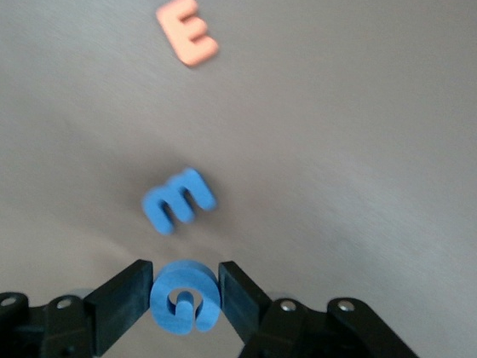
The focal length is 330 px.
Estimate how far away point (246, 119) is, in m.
0.19
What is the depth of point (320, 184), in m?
0.19
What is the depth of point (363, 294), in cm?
20.1
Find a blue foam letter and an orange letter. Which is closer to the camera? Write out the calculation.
Blue foam letter: pixel (192, 274), depth ≈ 14.2 cm
Orange letter: pixel (184, 29), depth ≈ 17.3 cm
Compare the depths: 14.2 < 17.3
Closer: blue foam letter
